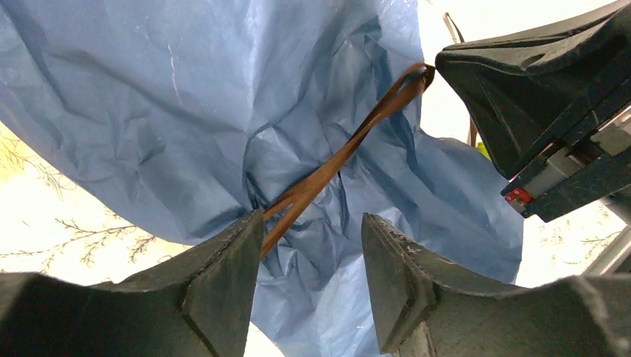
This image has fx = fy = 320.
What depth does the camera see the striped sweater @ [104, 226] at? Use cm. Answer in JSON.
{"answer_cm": null}
